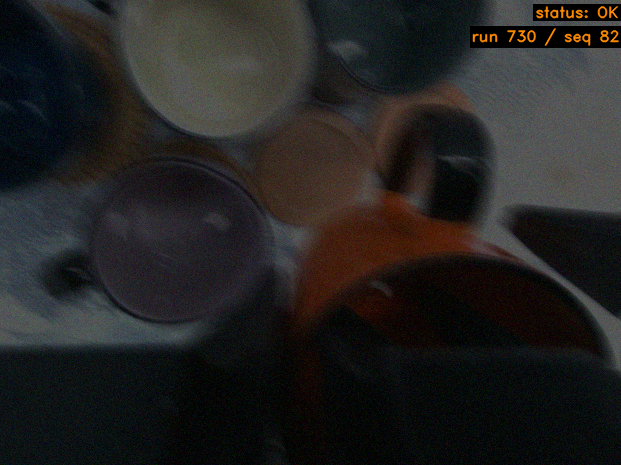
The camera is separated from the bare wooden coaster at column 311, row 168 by 28.3 cm.
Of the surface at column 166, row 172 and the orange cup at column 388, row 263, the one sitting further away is the surface at column 166, row 172.
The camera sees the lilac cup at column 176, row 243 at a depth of 27.2 cm.
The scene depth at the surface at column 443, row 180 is 9.0 cm.
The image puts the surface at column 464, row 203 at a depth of 9.2 cm.
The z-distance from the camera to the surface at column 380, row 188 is 15.2 cm.
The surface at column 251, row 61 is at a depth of 24.9 cm.
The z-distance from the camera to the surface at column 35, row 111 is 22.9 cm.
